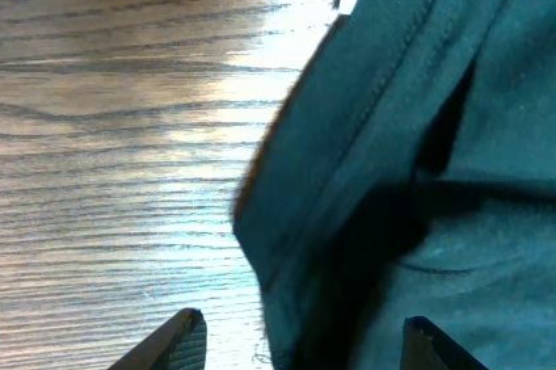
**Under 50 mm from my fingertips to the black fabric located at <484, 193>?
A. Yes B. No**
B

